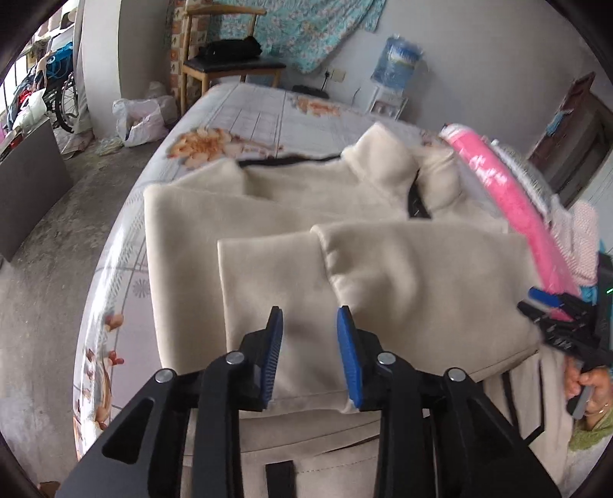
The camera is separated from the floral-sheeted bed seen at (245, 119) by 288 millimetres.
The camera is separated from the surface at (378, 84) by 1196 millimetres.
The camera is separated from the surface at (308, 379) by 116 millimetres.
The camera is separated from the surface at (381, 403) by 61 millimetres.
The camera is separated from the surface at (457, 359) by 147 millimetres.
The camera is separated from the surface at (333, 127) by 335 millimetres.
